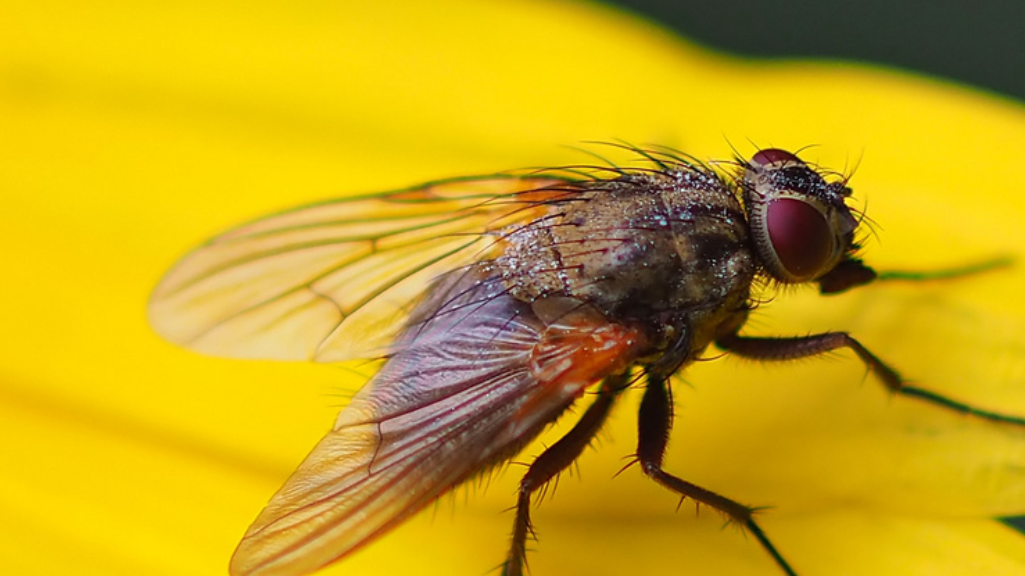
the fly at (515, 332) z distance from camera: 0.037m
